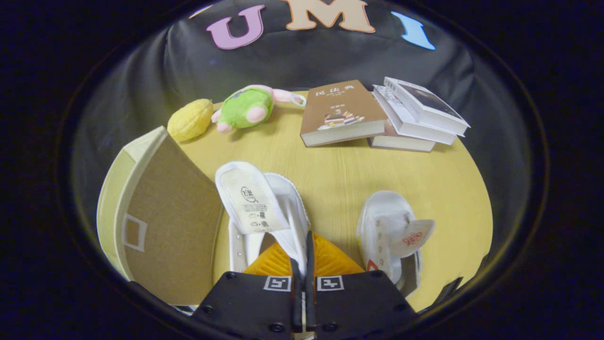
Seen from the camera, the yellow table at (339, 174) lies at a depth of 27.1 centimetres.
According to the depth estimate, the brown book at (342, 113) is 28.9 centimetres from the camera.
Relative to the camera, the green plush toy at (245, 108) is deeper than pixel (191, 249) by 14.7 centimetres.
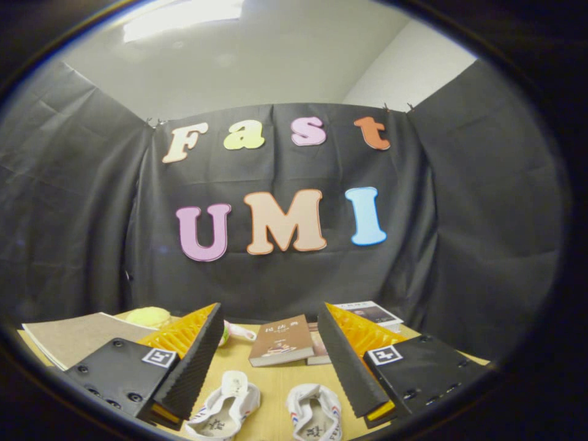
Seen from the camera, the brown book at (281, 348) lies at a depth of 42.0 centimetres.
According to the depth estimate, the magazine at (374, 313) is 52.8 centimetres from the camera.
